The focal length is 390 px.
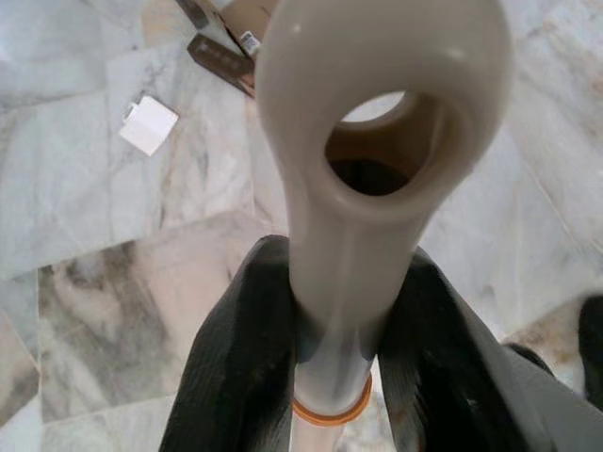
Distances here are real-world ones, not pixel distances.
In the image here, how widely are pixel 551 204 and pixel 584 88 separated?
0.216 m

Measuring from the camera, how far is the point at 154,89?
80.8 cm

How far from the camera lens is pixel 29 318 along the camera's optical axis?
2.605 ft

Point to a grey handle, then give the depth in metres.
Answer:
[378,160], 0.067 metres

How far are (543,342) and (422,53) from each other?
2.318 ft

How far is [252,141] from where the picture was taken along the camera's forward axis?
29.52 inches

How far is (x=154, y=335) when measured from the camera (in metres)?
0.739

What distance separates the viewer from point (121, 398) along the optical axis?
73.5 centimetres

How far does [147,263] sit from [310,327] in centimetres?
76.0

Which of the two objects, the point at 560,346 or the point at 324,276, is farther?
the point at 560,346

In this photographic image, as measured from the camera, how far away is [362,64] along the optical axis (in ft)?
0.185

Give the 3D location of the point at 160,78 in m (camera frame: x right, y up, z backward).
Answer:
(-0.309, 0.309, -0.809)

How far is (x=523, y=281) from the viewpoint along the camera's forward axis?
2.089ft

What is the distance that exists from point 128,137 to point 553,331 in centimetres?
87.3

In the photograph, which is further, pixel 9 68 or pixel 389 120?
pixel 9 68

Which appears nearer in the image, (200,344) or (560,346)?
(200,344)

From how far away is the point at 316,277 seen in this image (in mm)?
64

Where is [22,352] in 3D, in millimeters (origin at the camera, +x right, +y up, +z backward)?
(-586, -267, -786)
